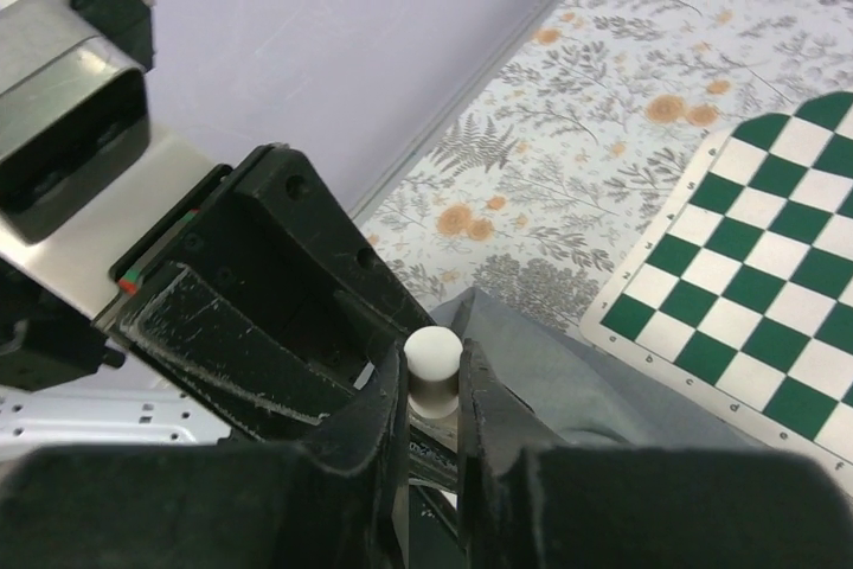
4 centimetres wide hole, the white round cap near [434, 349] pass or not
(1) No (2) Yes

2

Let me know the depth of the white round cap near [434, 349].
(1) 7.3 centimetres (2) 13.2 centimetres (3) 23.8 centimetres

2

